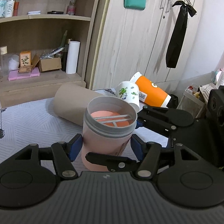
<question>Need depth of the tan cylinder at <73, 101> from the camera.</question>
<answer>22.7 centimeters</answer>
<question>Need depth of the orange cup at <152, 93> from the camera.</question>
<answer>37.4 centimeters</answer>
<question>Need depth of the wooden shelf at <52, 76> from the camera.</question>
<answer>58.3 centimeters</answer>
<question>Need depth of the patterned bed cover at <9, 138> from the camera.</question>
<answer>18.5 centimeters</answer>
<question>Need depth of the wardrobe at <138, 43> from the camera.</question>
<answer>62.8 centimeters</answer>
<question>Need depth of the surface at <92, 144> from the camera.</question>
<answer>13.4 centimeters</answer>
